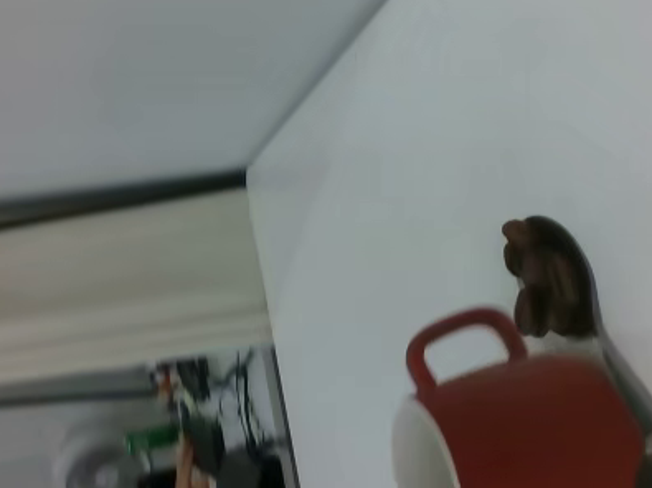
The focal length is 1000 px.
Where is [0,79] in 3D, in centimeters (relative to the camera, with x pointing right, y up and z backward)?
(-22.0, 11.1, -68.9)

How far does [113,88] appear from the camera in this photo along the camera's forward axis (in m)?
0.74

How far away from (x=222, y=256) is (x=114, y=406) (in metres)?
1.87

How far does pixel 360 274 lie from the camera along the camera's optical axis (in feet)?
2.43

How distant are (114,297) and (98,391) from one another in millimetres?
1331

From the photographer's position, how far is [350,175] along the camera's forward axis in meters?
0.73

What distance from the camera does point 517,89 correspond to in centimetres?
47.6

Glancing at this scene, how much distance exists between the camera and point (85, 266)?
1.01 metres

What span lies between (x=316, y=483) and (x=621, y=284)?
24.00 inches

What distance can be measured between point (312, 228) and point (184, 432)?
5.971 feet

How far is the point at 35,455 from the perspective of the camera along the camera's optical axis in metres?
2.72

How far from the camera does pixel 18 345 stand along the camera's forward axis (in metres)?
0.99

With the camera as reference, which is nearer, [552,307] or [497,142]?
[552,307]

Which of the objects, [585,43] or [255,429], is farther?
[255,429]

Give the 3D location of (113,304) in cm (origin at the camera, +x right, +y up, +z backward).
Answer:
(-21.4, -6.1, -101.6)

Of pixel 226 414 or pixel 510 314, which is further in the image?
pixel 226 414

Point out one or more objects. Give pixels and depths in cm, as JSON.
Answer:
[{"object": "red cup", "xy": [519, 469], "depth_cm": 38.5}]

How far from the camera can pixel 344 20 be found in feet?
2.22
